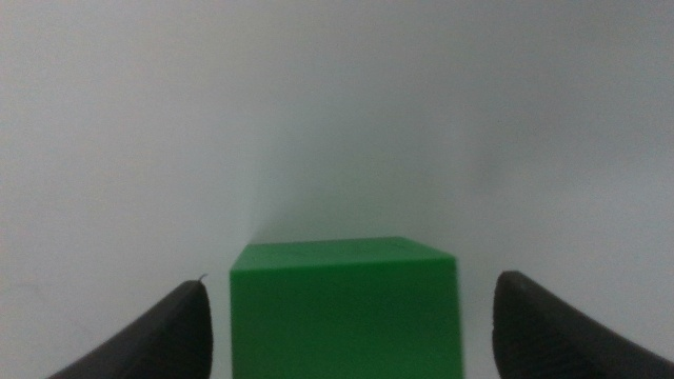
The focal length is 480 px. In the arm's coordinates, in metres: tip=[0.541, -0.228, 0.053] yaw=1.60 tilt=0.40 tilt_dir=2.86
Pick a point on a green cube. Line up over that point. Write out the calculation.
Green cube: at (348, 308)
Spot straight below the gripper: (357, 306)
Offset right in the image ≈ -0.003 m
Offset up in the image ≈ 0.001 m
Image right, in the arm's axes = (cos(yaw), sin(yaw)) = (cos(1.60), sin(1.60)) = (-0.029, 1.000)
Image up, in the arm's axes = (-sin(yaw), cos(yaw)) = (-1.000, -0.029)
Move = offset right · image right + offset up · image up = -0.003 · (-0.029, 1.000) + 0.001 · (-1.000, -0.029) = (-0.001, -0.003) m
New position = tip + move = (0.541, -0.228) + (-0.001, -0.003) = (0.540, -0.231) m
Length of the move = √((-0.001)² + (-0.003)²) = 0.003 m
Lined up already (within 0.02 m)? 0.003 < 0.02, so yes
